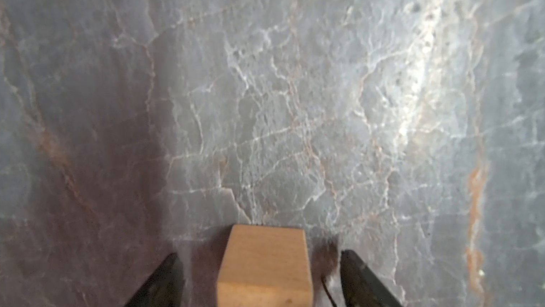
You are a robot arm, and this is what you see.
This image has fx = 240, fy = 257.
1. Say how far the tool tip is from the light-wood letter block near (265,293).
The light-wood letter block near (265,293) is 24 mm away.
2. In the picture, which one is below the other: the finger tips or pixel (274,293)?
Pixel (274,293) appears below the finger tips in the picture.
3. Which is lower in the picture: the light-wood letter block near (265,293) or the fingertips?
In the picture, the light-wood letter block near (265,293) appears lower than the fingertips.
